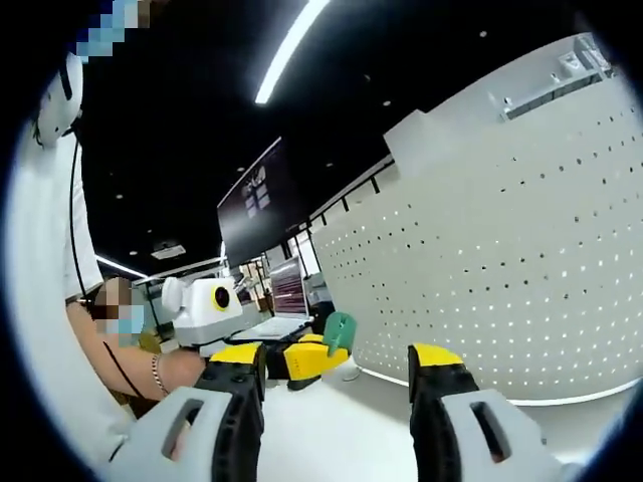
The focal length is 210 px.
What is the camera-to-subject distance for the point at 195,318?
0.157m

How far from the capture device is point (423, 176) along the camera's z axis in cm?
24.6

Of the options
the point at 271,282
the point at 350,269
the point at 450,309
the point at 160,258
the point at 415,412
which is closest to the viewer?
the point at 415,412

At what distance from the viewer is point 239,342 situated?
185 mm

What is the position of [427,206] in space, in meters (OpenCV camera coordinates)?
(0.122, -0.053, 0.254)

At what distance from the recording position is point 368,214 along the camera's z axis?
345 millimetres

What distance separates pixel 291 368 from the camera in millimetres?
141

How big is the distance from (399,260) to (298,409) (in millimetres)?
394

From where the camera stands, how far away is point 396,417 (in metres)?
0.270

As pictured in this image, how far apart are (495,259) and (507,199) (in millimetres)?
70

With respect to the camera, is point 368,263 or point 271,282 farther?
point 271,282

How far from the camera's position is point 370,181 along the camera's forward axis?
4.003 m

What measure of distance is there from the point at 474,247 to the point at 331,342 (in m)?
0.192

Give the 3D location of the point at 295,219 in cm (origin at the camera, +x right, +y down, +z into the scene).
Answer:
(-12.0, -8.9, 67.2)

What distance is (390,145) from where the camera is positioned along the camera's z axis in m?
2.783

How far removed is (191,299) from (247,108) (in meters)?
2.454

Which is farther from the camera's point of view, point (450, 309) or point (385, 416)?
point (385, 416)
